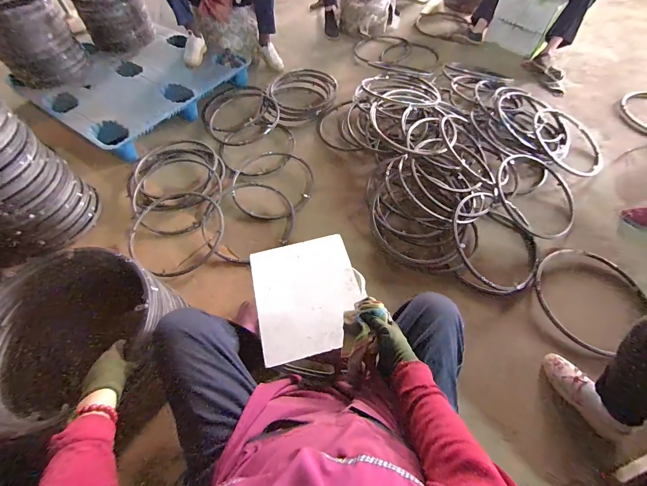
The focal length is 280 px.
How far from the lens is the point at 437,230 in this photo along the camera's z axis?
1.104 metres

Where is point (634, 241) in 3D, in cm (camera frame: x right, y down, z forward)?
(133.1, -0.7, 120.2)

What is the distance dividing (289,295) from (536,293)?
0.909 meters

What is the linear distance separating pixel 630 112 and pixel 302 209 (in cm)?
197.6

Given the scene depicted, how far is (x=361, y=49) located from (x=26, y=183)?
2038mm

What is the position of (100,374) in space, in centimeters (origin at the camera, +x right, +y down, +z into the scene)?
(-40.4, 23.7, 50.8)

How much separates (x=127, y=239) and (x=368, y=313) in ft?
3.684

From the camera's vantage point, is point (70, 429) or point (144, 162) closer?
point (70, 429)

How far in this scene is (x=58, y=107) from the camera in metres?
1.720

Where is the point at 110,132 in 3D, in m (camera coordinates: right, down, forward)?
(-1.114, -0.575, 1.470)

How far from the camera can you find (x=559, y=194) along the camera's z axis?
50.02 inches

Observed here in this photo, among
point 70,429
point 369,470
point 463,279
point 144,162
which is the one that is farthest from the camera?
point 144,162

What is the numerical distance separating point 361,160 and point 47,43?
1.880 m

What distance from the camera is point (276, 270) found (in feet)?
2.640

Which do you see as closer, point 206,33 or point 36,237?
point 36,237

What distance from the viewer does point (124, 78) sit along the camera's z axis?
1759 mm

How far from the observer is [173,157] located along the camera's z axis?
1441 millimetres

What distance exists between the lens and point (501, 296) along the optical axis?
1.040m

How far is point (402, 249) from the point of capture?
1.165 meters

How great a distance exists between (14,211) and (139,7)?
1.660 meters

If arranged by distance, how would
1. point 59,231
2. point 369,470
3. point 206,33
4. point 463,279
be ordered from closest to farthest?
point 369,470 → point 463,279 → point 59,231 → point 206,33

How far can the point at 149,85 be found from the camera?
5.378 ft
